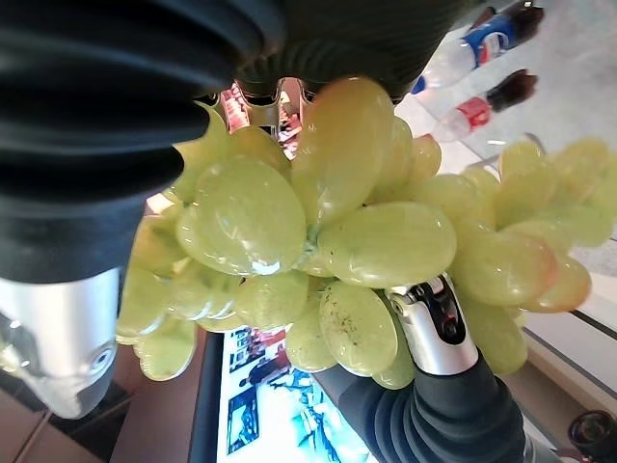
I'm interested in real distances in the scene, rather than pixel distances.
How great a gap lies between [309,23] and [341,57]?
1.4 cm

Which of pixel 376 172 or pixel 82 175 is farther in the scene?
pixel 376 172

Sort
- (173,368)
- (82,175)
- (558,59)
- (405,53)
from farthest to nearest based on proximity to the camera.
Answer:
(558,59) > (173,368) > (405,53) > (82,175)

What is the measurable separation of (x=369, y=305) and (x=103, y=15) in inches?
3.51

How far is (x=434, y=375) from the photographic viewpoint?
103 millimetres

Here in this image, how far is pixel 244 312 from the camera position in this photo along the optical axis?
0.339 ft

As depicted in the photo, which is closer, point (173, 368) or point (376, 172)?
point (376, 172)

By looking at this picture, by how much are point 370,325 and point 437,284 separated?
0.024m

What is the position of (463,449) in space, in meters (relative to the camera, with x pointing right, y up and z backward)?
(0.060, -0.071, -0.109)

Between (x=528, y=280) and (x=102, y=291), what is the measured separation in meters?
0.119

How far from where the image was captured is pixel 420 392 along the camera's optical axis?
0.359 ft

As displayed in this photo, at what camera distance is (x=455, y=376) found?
0.332 feet

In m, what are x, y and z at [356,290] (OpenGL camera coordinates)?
(0.019, -0.013, -0.096)

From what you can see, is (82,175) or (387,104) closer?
(82,175)

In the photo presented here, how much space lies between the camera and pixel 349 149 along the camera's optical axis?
0.077m

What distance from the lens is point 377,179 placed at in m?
0.086

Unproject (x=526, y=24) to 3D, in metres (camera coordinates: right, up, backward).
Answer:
(0.365, 0.352, -0.473)

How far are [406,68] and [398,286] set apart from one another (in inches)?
2.31

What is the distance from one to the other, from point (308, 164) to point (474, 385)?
3.55 inches

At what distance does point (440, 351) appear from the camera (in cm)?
10.1

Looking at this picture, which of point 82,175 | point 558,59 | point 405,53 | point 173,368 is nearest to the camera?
point 82,175

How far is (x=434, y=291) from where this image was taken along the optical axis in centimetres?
9.6

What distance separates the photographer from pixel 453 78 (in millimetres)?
507
